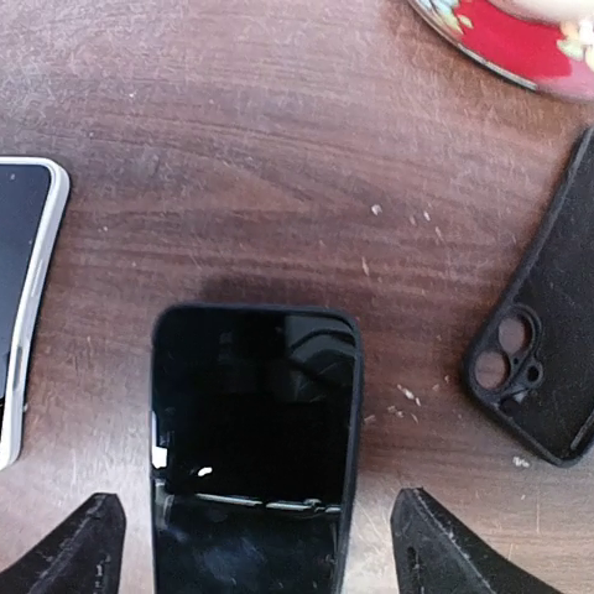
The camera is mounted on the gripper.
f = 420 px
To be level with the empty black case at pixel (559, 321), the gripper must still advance 64 mm.
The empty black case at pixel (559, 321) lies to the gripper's right.
